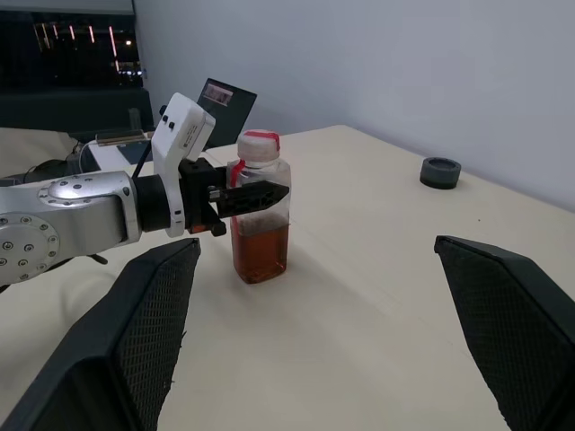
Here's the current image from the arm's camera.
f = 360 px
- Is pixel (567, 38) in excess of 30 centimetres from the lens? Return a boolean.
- true
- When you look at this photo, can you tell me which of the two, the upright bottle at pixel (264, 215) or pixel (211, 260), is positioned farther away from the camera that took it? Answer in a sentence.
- From the camera's viewpoint, the farther of the upright bottle at pixel (264, 215) and pixel (211, 260) is pixel (211, 260).
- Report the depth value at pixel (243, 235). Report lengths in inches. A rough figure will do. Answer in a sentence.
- The distance from the camera to pixel (243, 235) is 13 inches.
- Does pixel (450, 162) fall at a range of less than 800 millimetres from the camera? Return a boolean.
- true
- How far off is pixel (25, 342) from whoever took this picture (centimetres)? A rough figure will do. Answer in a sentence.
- From the viewpoint of this photo, pixel (25, 342) is 29 centimetres away.
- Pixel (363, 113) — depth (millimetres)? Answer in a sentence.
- Pixel (363, 113) has a depth from the camera of 779 millimetres.
